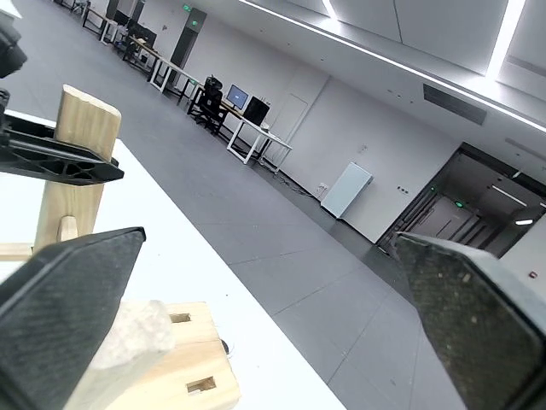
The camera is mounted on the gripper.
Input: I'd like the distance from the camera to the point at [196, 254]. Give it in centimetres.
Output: The point at [196, 254] sits about 43.8 cm away.
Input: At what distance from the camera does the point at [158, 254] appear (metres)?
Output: I'd estimate 0.390 m.
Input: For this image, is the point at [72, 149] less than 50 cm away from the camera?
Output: Yes.
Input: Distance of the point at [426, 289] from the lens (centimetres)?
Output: Maybe 7.5 cm.
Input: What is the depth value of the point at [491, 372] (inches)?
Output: Roughly 2.2 in from the viewpoint.
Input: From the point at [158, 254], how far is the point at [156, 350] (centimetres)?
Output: The distance is about 25.8 cm.
